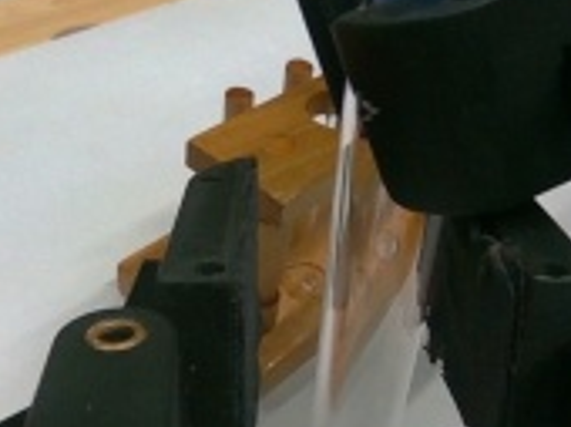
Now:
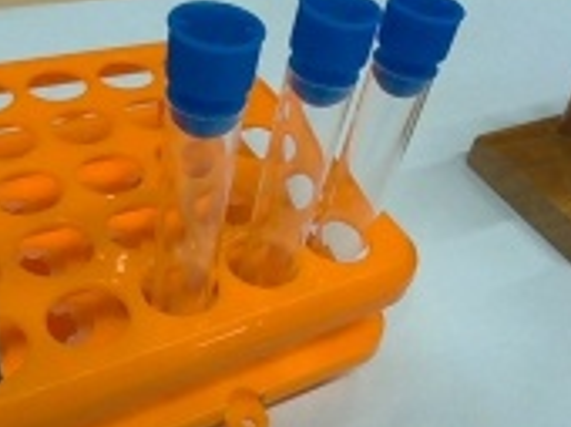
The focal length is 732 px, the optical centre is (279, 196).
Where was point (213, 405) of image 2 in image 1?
out of view
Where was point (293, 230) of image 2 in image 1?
out of view
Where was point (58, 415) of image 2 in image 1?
out of view
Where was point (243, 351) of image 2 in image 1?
out of view
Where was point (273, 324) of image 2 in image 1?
out of view
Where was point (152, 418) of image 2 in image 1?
out of view
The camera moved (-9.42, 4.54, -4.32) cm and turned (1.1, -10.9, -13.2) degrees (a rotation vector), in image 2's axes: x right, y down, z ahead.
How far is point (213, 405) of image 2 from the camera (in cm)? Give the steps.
Same point in image 1: out of view, so can't triangulate
Depth ≈ 18.0 cm
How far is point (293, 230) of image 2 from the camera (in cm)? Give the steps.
Same point in image 1: out of view, so can't triangulate
Depth ≈ 17.1 cm
